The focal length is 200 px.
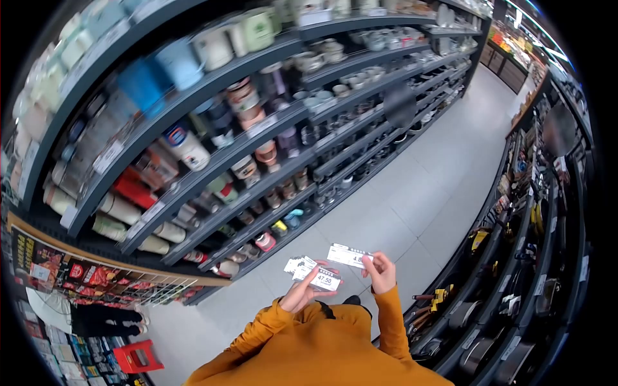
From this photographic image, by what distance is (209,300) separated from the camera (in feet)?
4.842

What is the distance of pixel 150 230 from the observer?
55.0 cm

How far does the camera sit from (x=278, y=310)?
366 mm

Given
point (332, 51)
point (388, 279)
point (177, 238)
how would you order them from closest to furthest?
1. point (388, 279)
2. point (332, 51)
3. point (177, 238)

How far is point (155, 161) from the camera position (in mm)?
488

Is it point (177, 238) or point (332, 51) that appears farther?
point (177, 238)

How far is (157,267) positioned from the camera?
906 mm

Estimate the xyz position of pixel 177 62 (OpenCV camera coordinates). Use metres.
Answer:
(-0.268, -0.300, 0.300)

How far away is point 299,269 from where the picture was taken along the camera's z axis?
1.312 ft

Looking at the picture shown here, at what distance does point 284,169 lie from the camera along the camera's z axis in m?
0.852

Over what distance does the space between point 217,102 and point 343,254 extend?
1.868ft

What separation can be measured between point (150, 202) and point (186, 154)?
0.206 meters

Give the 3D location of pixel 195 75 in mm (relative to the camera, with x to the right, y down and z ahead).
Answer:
(-239, -284, 351)

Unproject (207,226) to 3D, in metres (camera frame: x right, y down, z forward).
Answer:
(-0.398, 0.127, 0.795)

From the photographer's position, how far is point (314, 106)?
2.174 ft

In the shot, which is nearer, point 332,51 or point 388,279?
point 388,279

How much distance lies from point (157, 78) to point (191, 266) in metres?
1.058

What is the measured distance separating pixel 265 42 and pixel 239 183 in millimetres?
570

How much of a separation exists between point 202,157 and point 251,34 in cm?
38.2

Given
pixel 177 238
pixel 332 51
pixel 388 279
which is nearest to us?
pixel 388 279

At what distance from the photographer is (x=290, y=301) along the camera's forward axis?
0.370 meters

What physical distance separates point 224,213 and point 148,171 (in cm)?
39.5
